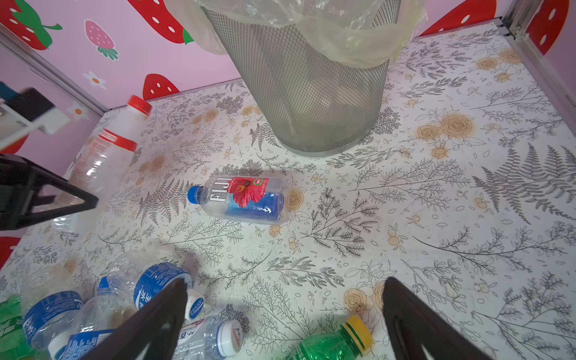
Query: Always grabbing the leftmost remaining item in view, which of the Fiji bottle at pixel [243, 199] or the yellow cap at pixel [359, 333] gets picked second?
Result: the yellow cap
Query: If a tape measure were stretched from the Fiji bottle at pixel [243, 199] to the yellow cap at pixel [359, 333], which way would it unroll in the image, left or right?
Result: right
